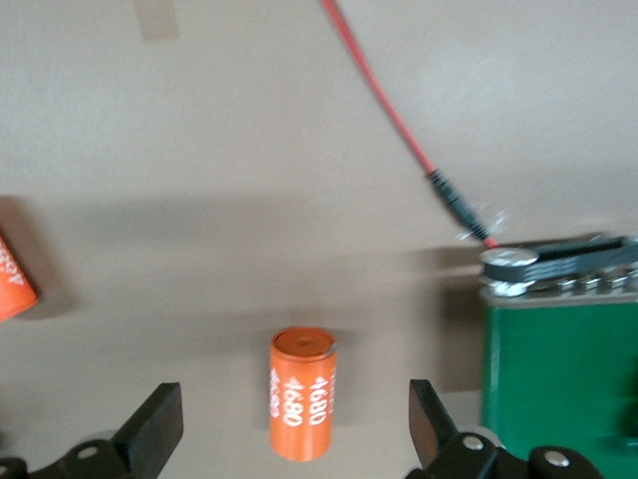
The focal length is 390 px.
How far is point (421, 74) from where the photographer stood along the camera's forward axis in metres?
0.247

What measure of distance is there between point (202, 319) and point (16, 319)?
0.450 ft

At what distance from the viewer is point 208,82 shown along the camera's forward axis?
24.6 centimetres

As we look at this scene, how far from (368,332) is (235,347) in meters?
0.100

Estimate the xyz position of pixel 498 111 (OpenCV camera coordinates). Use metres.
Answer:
(0.116, -0.087, 0.252)

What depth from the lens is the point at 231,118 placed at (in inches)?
9.89

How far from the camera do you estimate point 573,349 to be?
0.218 m

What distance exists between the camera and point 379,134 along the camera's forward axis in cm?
25.5

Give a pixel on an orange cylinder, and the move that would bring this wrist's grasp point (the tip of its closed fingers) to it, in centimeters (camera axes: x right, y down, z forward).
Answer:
(302, 392), offset (-0.3, 3.5, 8.7)

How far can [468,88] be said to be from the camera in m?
0.249

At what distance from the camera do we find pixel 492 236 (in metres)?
0.273

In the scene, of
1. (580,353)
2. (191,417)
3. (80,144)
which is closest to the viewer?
(580,353)

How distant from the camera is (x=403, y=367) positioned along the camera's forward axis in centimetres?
29.6

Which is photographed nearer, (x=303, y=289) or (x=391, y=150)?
(x=391, y=150)

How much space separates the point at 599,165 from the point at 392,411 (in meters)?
0.234

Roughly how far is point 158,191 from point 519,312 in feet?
0.782

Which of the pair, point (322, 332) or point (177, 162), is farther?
point (322, 332)

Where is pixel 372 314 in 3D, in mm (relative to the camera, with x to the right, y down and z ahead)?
(37, 52, 286)
